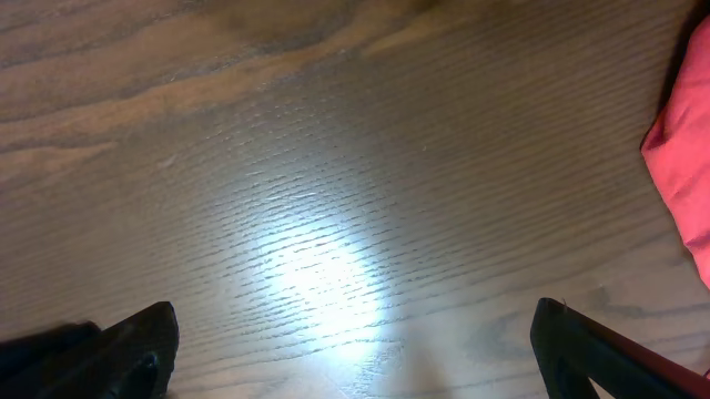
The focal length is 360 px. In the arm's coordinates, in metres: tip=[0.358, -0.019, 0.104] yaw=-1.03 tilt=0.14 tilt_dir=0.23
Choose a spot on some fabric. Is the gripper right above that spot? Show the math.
Fabric: at (677, 144)
Going straight down, the gripper lands at: (344, 199)
Error right in the image ~ 0.181 m
Error up in the image ~ 0.034 m
Image right, in the arm's axes = (cos(yaw), sin(yaw)) = (cos(-1.03), sin(-1.03)) = (0.515, -0.857)
Image up, in the arm's axes = (-sin(yaw), cos(yaw)) = (0.857, 0.515)
Move = error right * image right + error up * image up = 0.181 * (0.515, -0.857) + 0.034 * (0.857, 0.515) = (0.122, -0.138) m
Goal = tip + move = (0.358, -0.019) + (0.122, -0.138) = (0.480, -0.157) m
Length of the move = sqrt(0.122**2 + (-0.138)**2) = 0.184 m
Lined up (within 0.02 m)? 0.184 >= 0.02, so no
